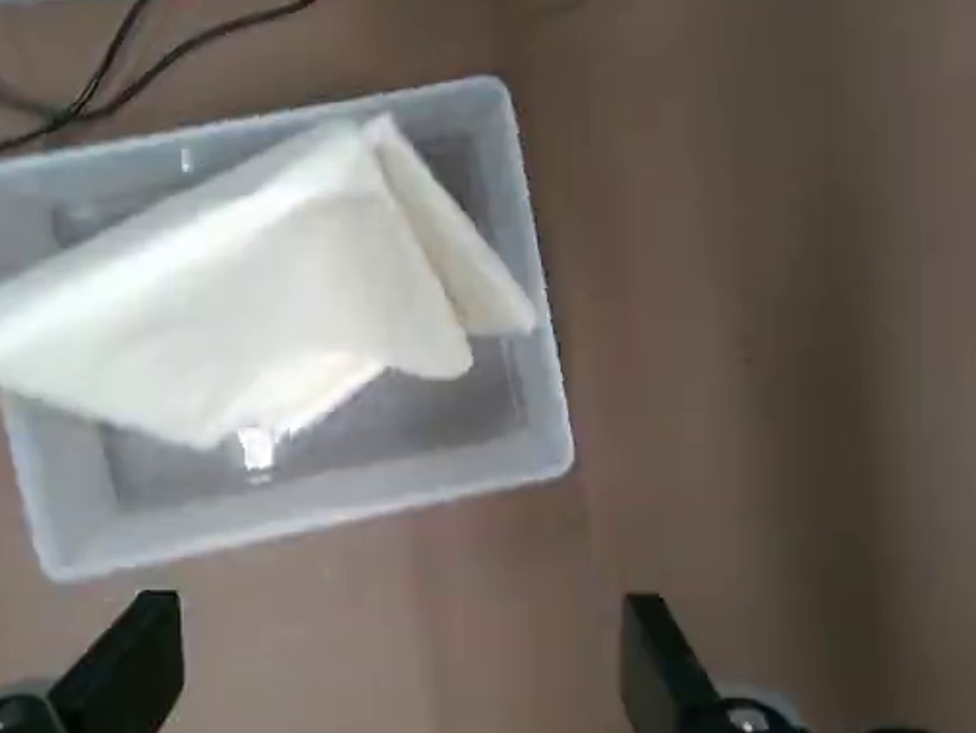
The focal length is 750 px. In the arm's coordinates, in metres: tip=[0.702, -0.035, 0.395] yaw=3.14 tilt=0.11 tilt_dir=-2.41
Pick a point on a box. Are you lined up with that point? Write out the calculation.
Box: pixel (116, 499)
Where the gripper would land: (400, 402)
Gap right in the picture ≈ -0.198 m
Gap up in the picture ≈ -0.062 m
Picture right, in the arm's axes = (cos(yaw), sin(yaw)) = (cos(3.14), sin(3.14)) = (-1.000, 0.002)
Picture up, in the arm's axes = (-sin(yaw), cos(yaw)) = (-0.002, -1.000)
Move = gap right × picture right + gap up × picture up = -0.198 × (-1.000, 0.002) + (-0.062) × (-0.002, -1.000) = (0.198, 0.062) m
Goal = tip + move = (0.702, -0.035) + (0.198, 0.062) = (0.900, 0.027) m
Distance to move = √(0.198² + 0.062²) = 0.207 m
Lined up (within 0.02 m)? 0.207 ≥ 0.02, so no
